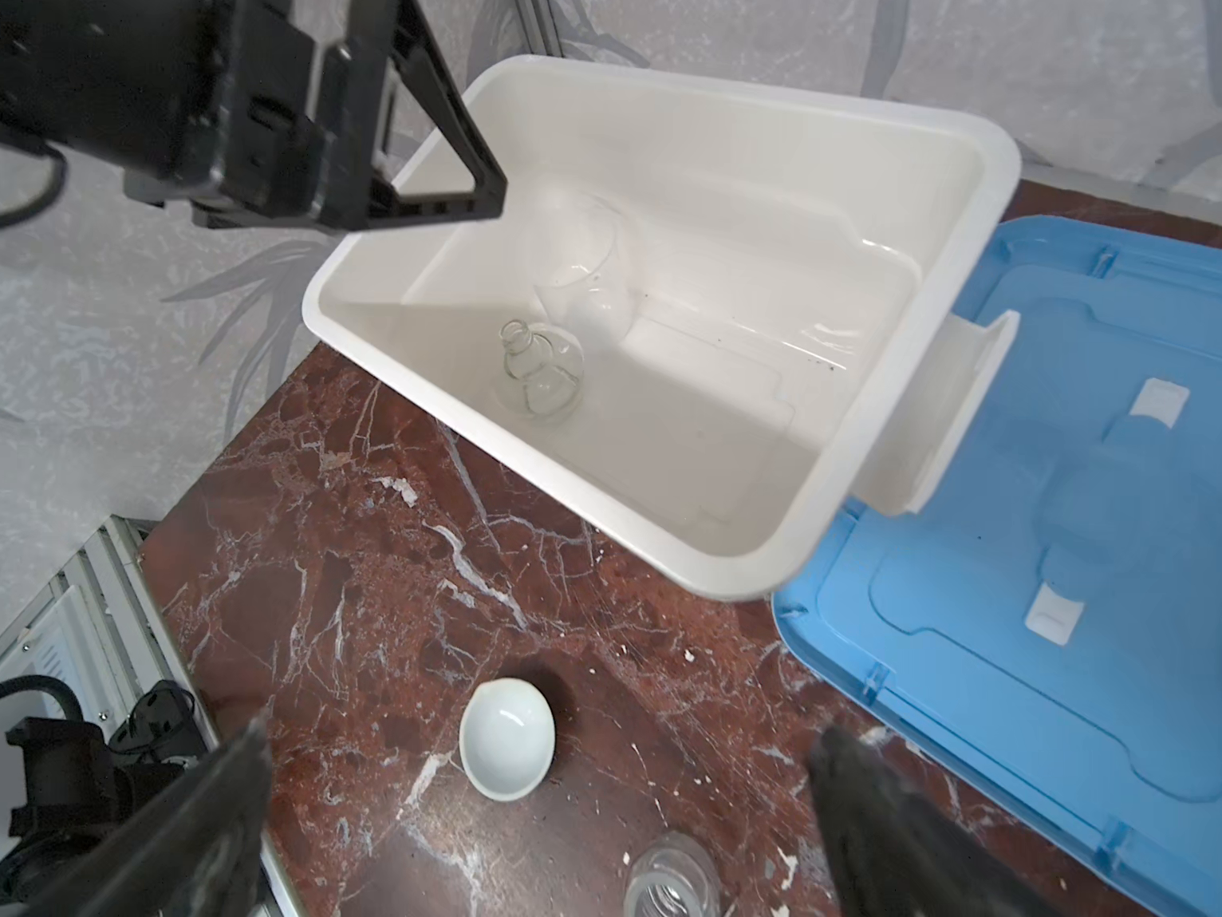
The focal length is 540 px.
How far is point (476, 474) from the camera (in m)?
0.460
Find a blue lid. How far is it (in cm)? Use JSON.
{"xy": [1076, 622], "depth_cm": 28.8}
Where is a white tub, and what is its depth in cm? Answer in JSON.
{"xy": [810, 210], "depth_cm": 32.6}
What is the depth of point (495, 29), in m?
0.637
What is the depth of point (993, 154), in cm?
23.0
